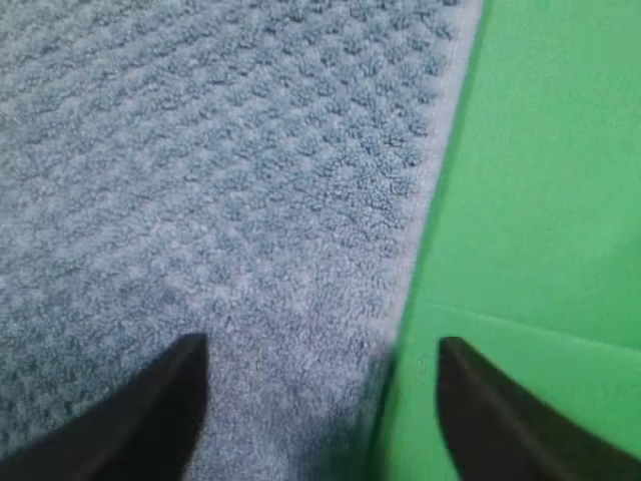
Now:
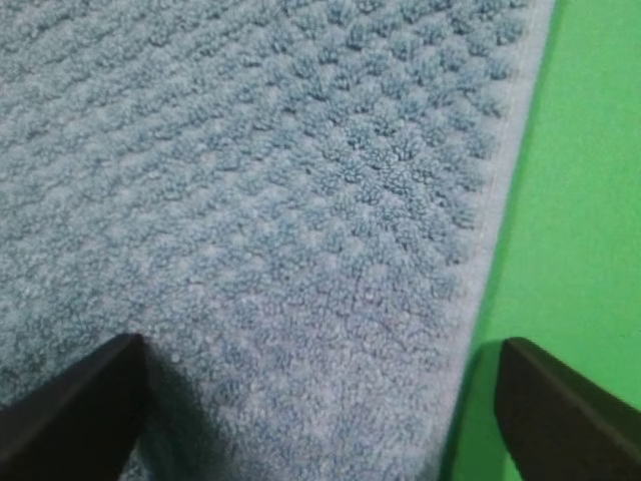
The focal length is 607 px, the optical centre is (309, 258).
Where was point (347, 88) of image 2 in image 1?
[319, 12]
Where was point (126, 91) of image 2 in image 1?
[128, 13]
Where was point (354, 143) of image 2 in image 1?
[325, 61]
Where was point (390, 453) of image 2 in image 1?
[354, 322]
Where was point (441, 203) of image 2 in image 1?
[399, 114]
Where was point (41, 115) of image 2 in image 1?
[55, 34]
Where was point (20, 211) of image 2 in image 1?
[39, 118]
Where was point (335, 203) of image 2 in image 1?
[309, 113]
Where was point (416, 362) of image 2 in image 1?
[377, 248]
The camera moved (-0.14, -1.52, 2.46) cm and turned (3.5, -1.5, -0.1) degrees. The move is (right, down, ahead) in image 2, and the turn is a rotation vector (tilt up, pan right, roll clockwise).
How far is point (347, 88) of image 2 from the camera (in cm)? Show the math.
Match in image 1: (319, 12)
Lens distortion: small
With the camera's turn undone = (319, 12) rotated by (-3.5, 1.5, 0.1) degrees = (335, 54)
Parallax in y = 54 - 88 = -34 px
Pixels from centre = 54 - 258 = -204 px
Depth = (focal length · move down - pixels from centre · move ahead) / parallax = (607 · (-1.52) - (-204) · 2.46) / (-34) = (-922.64 - (-501.84)) / (-34) = -420.8 / (-34) = 12.4 cm
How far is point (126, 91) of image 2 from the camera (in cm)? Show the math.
Match in image 1: (128, 13)
Lens distortion: small
With the camera's turn undone = (128, 13) rotated by (-3.5, 1.5, 0.1) degrees = (149, 56)
Parallax in y = 56 - 91 = -35 px
Pixels from centre = 56 - 258 = -202 px
Depth = (focal length · move down - pixels from centre · move ahead) / parallax = (607 · (-1.52) - (-202) · 2.46) / (-35) = (-922.64 - (-496.92)) / (-35) = -425.72 / (-35) = 12.2 cm
